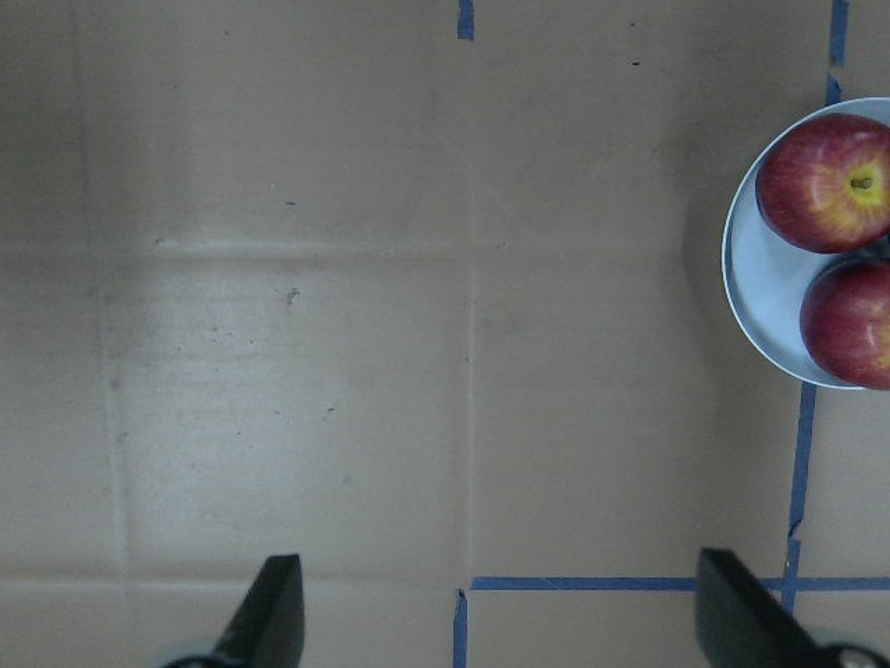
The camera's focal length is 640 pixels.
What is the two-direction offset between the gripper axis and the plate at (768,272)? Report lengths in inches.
right 8, up 3
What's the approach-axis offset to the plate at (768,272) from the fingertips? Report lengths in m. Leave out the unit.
0.26
